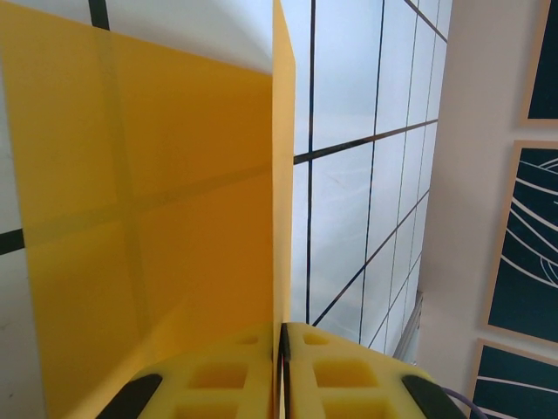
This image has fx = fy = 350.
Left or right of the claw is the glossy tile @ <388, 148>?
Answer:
Right.
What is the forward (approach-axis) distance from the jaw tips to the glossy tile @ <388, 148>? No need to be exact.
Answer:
8 in.
